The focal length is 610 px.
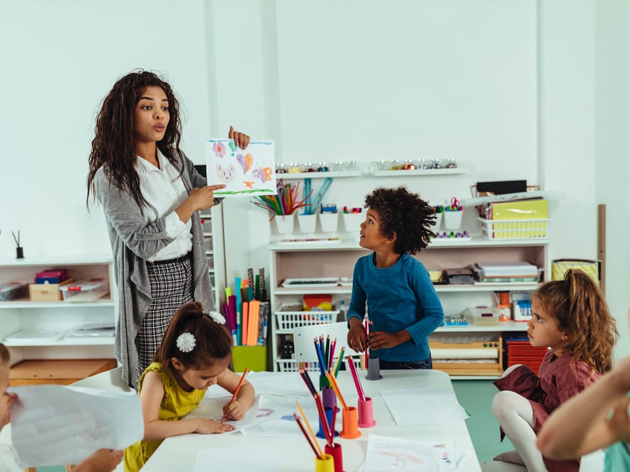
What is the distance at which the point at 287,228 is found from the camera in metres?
3.88

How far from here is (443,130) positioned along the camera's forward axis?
152 inches

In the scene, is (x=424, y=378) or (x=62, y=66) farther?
(x=62, y=66)

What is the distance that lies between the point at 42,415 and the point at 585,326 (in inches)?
53.4

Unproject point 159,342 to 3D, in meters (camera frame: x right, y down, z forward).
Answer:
(-0.52, 0.36, 2.04)

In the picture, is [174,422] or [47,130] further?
[47,130]

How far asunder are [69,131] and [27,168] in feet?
1.23

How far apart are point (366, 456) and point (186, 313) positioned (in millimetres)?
614

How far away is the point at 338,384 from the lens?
1.84 meters

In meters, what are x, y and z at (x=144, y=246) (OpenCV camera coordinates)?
(-0.53, 0.03, 1.92)

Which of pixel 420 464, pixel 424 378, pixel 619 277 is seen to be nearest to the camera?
pixel 420 464

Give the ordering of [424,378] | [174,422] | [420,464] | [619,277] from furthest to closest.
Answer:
[619,277] → [424,378] → [174,422] → [420,464]

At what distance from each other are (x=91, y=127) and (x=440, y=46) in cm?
231

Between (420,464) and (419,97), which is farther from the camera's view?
(419,97)

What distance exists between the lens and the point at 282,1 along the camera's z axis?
3.91 metres

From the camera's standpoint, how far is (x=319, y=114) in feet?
12.9

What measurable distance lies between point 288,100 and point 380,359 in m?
2.23

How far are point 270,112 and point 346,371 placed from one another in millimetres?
2279

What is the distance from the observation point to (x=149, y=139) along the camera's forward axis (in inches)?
79.6

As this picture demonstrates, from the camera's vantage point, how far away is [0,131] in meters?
4.04

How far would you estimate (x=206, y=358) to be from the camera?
5.11ft

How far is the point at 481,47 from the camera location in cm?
380

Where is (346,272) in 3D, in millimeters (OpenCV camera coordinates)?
(210, 242, 3995)
